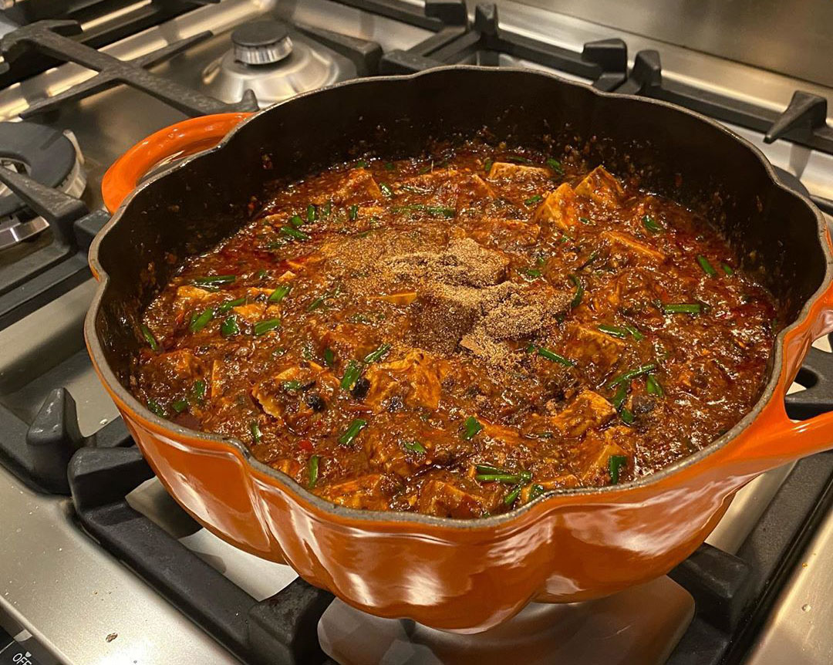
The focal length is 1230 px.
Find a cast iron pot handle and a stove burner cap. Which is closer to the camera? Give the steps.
Cast iron pot handle: at (163, 152), depth ≈ 48.2 cm
Stove burner cap: at (269, 71), depth ≈ 64.1 cm
Depths: 48.2 < 64.1
Closer: cast iron pot handle
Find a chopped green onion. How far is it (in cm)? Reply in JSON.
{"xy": [428, 210], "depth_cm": 52.1}
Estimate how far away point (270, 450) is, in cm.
42.7
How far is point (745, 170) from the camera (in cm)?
47.3
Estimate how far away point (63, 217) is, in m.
0.521
